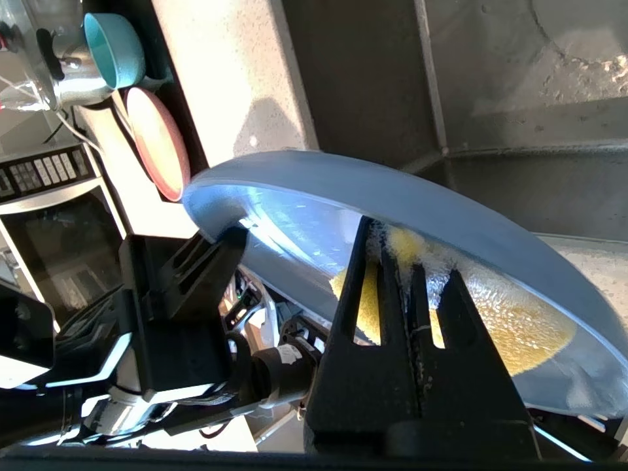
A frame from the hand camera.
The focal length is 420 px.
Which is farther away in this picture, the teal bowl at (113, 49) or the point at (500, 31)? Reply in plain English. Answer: Between the teal bowl at (113, 49) and the point at (500, 31), the greater distance from the camera belongs to the teal bowl at (113, 49).
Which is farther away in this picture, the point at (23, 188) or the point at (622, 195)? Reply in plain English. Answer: Between the point at (23, 188) and the point at (622, 195), the greater distance from the camera belongs to the point at (23, 188).
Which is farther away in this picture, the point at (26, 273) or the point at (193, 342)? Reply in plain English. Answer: Between the point at (26, 273) and the point at (193, 342), the greater distance from the camera belongs to the point at (26, 273).
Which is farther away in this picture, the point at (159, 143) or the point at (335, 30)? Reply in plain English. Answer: Between the point at (159, 143) and the point at (335, 30), the greater distance from the camera belongs to the point at (159, 143).
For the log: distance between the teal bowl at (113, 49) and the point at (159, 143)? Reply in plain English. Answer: From the teal bowl at (113, 49) to the point at (159, 143) it is 16.3 cm.
